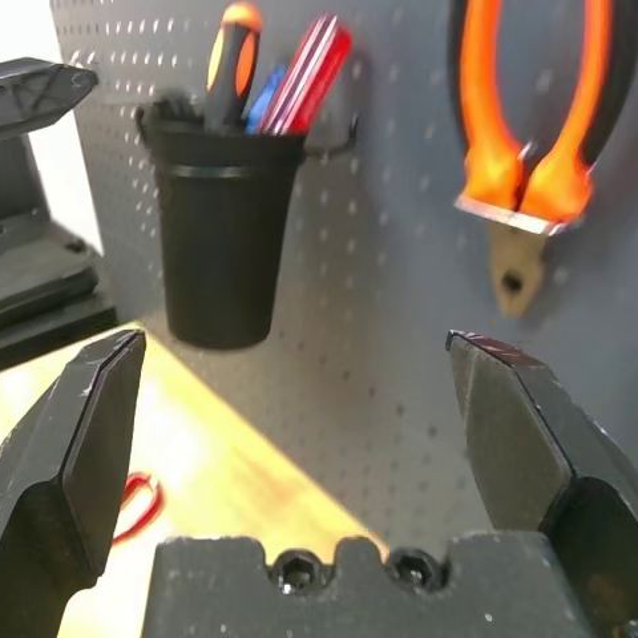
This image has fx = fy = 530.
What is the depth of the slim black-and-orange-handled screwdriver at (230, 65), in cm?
28.9
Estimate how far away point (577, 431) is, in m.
0.085
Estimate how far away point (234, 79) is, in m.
0.286
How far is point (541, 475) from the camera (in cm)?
8.5
